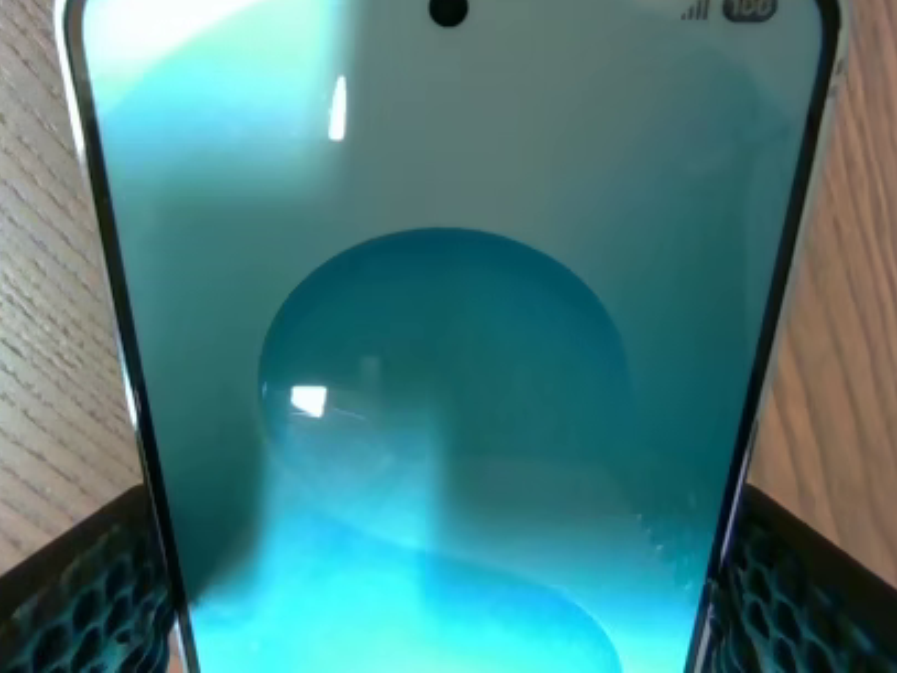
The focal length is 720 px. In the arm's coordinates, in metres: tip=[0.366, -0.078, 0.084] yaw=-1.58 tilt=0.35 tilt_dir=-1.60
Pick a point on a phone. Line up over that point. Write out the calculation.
Phone: at (452, 144)
Where the gripper would land: (423, 530)
Offset right in the image ≈ 0.002 m
Offset up in the image ≈ 0.054 m
Image right, in the arm's axes = (cos(yaw), sin(yaw)) = (cos(-1.58), sin(-1.58)) = (-0.009, -1.000)
Image up, in the arm's axes = (-sin(yaw), cos(yaw)) = (1.000, -0.009)
Move = offset right × image right + offset up × image up = 0.002 × (-0.009, -1.000) + 0.054 × (1.000, -0.009) = (0.054, -0.002) m
Target = tip + move = (0.366, -0.078) + (0.054, -0.002) = (0.420, -0.080) m
Length of the move = √(0.054² + (-0.002)²) = 0.054 m
Lined up before moving (within 0.02 m)? 0.054 ≥ 0.02, so no
